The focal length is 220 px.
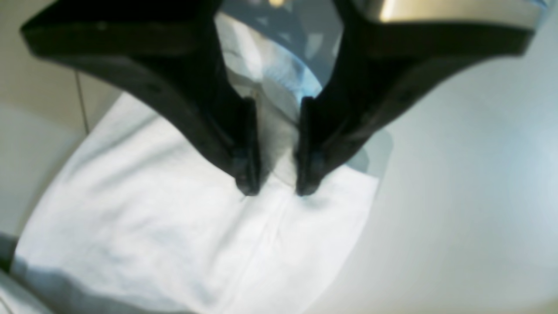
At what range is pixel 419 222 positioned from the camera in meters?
0.107

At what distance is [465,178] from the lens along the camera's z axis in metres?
0.106

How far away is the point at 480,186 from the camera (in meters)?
0.106

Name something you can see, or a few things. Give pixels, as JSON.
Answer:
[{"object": "white fabric", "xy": [196, 244]}]

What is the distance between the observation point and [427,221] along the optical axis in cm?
10.7

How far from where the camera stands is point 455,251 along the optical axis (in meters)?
0.107

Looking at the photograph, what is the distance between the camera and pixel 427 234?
10.7 centimetres
